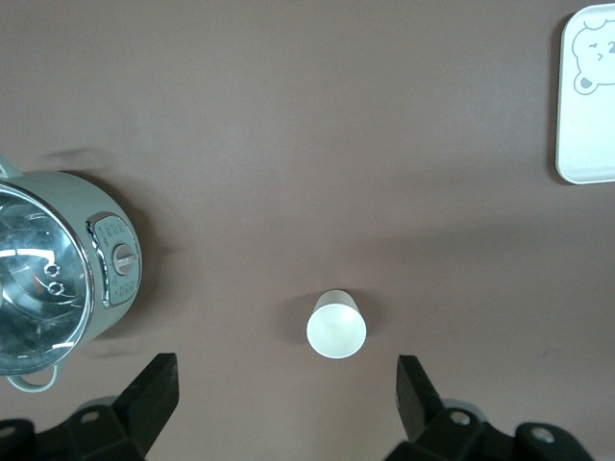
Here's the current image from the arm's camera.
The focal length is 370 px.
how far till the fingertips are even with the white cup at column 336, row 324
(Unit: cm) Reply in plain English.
About 30.8cm, forward only.
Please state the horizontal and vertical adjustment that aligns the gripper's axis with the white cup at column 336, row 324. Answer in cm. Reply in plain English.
It's 4.3cm to the right and 8.0cm down.
